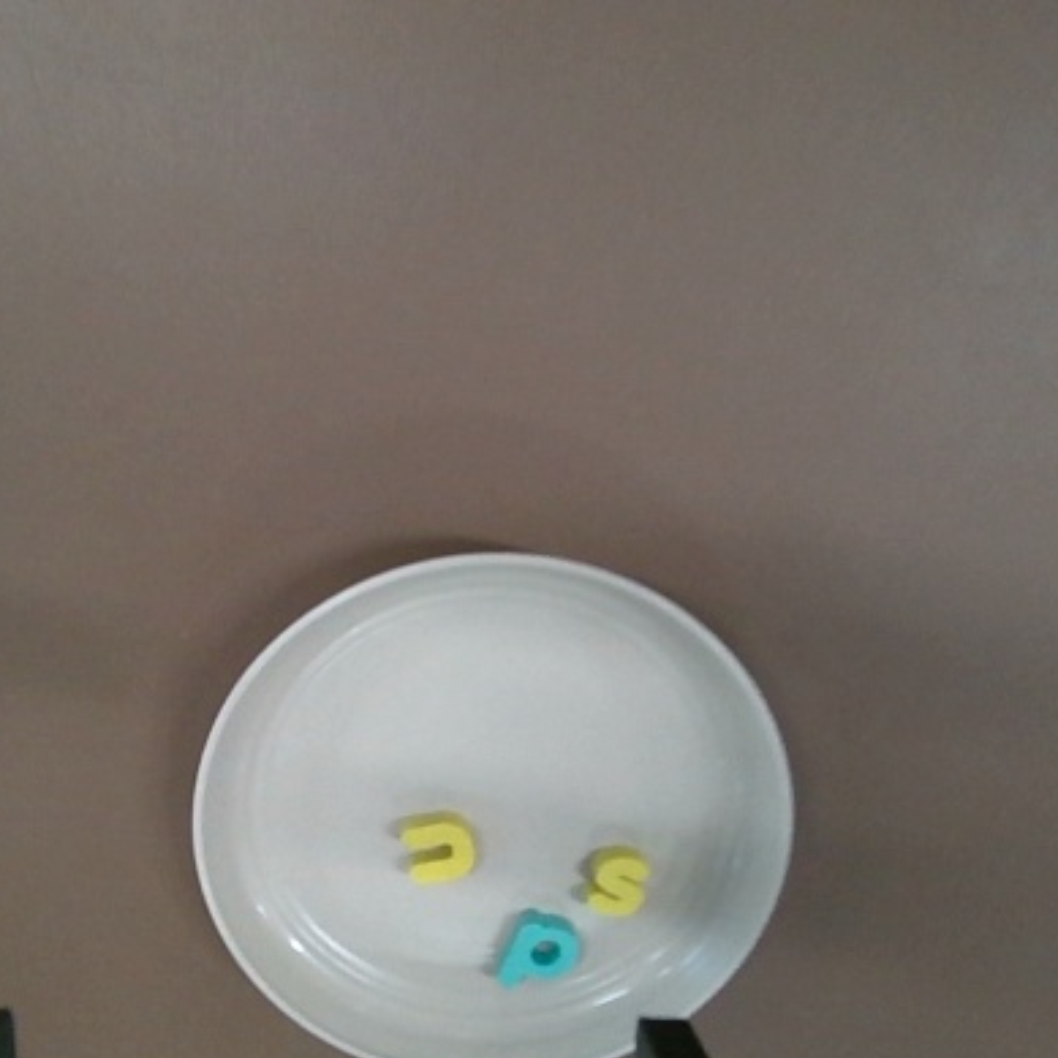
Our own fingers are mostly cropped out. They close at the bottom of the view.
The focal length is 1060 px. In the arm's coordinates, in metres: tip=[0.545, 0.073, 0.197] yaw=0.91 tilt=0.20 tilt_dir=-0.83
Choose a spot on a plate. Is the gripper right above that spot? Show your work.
Plate: at (341, 708)
Where the gripper would land: (384, 654)
Error right in the image ≈ -0.015 m
Error up in the image ≈ -0.019 m
Image right, in the arm's axes = (cos(yaw), sin(yaw)) = (cos(0.91), sin(0.91)) = (0.614, 0.790)
Image up, in the arm's axes = (-sin(yaw), cos(yaw)) = (-0.790, 0.614)
Move = error right × image right + error up × image up = -0.015 × (0.614, 0.790) + (-0.019) × (-0.790, 0.614) = (0.006, -0.024) m
New position = tip + move = (0.545, 0.073) + (0.006, -0.024) = (0.551, 0.049) m
Distance to move = √(0.006² + (-0.024)²) = 0.025 m
Lined up (within 0.02 m)? 0.025 ≥ 0.02, so no
